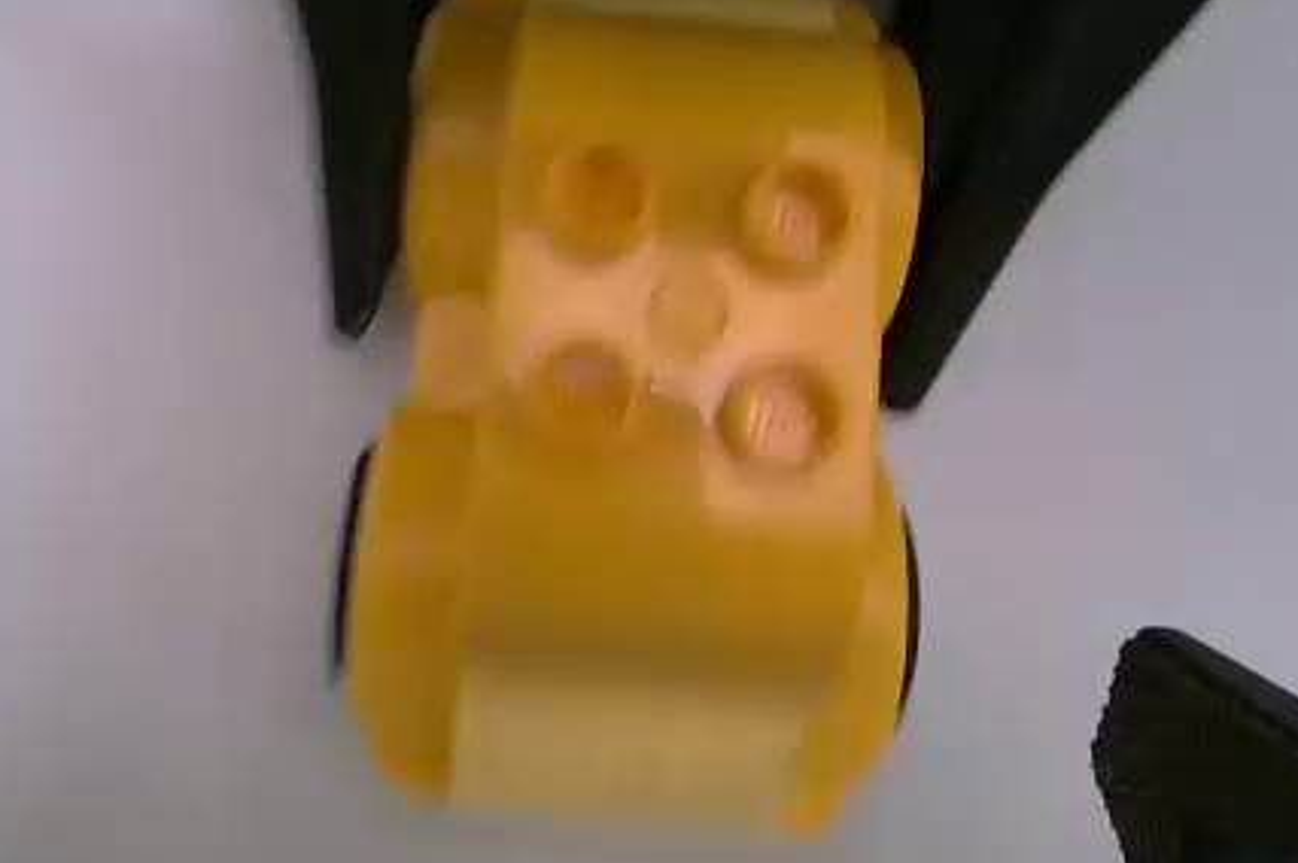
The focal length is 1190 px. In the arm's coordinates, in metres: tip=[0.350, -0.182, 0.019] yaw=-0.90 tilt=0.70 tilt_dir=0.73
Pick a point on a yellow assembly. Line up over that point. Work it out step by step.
Yellow assembly: pixel (630, 572)
Where the gripper would land: (539, 697)
Error right in the image ≈ 0.008 m
Error up in the image ≈ 0.010 m
Image right, in the arm's axes = (cos(yaw), sin(yaw)) = (cos(-0.90), sin(-0.90)) = (0.622, -0.783)
Image up, in the arm's axes = (-sin(yaw), cos(yaw)) = (0.783, 0.622)
Move = error right × image right + error up × image up = 0.008 × (0.622, -0.783) + 0.010 × (0.783, 0.622) = (0.013, 0.000) m
Goal = tip + move = (0.350, -0.182) + (0.013, 0.000) = (0.363, -0.182) m
Distance to move = √(0.013² + 0.000²) = 0.013 m
Lined up already (within 0.02 m)? 0.013 < 0.02, so yes
